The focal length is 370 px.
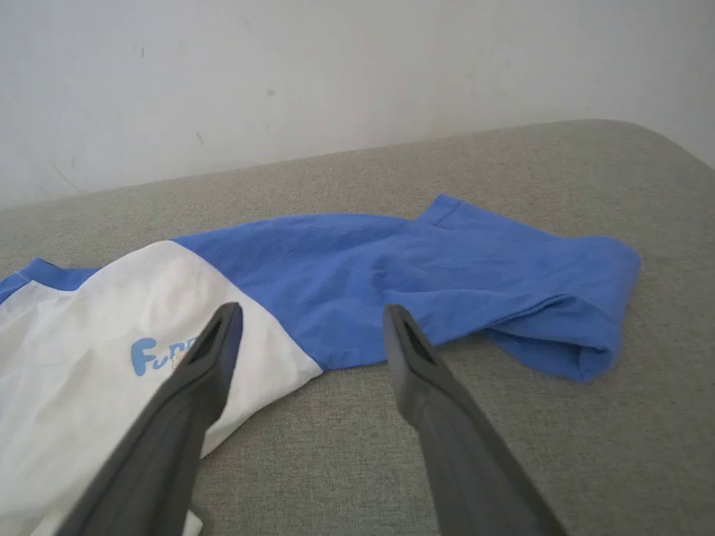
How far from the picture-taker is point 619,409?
0.199 meters

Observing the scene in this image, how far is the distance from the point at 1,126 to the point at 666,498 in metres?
0.828

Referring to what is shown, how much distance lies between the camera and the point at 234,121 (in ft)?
1.701

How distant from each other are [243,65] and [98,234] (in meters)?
0.287

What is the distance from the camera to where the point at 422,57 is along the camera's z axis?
474mm

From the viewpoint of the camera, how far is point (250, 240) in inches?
10.82

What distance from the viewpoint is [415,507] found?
17.3 centimetres

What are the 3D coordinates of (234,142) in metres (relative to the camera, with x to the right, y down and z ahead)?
(-0.187, -0.192, 0.541)

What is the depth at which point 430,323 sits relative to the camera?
21.8 cm

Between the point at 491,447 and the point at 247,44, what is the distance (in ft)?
1.704

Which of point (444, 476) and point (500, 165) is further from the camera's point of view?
point (500, 165)

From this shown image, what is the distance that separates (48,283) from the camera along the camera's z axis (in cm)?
27.1

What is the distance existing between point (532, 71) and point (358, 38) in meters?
0.229

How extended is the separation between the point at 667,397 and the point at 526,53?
439 millimetres

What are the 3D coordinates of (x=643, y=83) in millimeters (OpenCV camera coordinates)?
(375, -244, 513)

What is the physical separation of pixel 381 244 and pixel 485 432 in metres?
0.211

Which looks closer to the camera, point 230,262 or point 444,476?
point 444,476

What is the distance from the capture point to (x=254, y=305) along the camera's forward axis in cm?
24.4

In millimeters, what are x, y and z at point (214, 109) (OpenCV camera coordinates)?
(-205, -227, 503)

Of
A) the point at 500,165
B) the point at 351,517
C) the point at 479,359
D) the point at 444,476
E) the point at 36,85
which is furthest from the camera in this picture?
the point at 36,85

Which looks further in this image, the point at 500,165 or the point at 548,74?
the point at 548,74

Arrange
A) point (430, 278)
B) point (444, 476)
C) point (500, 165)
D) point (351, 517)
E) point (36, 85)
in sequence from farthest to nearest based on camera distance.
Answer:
point (36, 85) > point (500, 165) > point (430, 278) > point (351, 517) > point (444, 476)

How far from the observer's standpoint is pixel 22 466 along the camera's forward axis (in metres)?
0.172
